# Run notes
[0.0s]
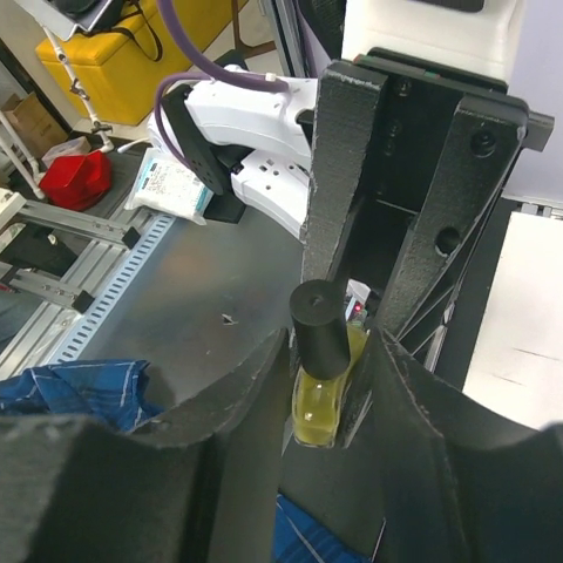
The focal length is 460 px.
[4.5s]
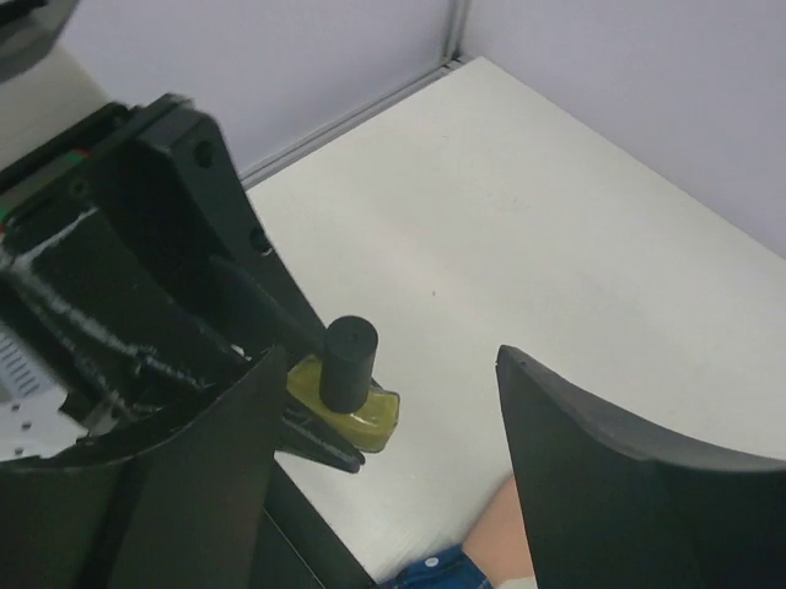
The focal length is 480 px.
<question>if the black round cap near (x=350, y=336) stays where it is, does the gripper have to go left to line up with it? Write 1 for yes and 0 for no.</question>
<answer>1</answer>
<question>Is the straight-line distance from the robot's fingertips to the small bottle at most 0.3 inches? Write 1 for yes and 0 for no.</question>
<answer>0</answer>
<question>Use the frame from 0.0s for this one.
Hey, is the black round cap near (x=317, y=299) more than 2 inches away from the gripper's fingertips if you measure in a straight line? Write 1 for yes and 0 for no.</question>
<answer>0</answer>
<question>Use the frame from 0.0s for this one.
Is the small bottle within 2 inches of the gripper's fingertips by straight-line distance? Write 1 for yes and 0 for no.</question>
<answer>1</answer>
